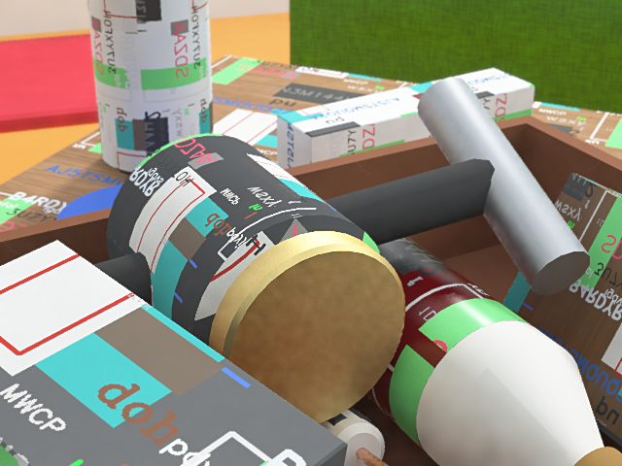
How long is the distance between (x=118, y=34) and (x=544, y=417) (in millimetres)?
391

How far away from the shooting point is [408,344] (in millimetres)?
439

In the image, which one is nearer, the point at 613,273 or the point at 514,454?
the point at 514,454

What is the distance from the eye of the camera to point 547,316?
0.484 m

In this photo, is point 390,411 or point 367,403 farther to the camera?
point 367,403

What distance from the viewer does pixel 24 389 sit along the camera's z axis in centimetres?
29.4

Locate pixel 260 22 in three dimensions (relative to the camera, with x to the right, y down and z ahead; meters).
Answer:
(-0.173, -0.729, 3.838)

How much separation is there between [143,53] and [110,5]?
0.035m

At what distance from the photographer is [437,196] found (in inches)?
18.25

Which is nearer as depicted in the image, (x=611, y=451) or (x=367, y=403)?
(x=611, y=451)

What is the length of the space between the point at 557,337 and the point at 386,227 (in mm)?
90

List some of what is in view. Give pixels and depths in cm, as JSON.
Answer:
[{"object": "jar", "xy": [261, 271], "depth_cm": 38.6}]

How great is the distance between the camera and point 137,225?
446mm

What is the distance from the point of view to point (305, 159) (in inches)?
27.39

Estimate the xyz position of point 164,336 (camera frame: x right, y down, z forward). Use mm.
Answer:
(-42, 30, 318)

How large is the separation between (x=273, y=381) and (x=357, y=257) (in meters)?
0.054

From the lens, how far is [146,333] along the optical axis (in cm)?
31.8

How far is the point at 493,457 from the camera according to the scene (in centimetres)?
40.6
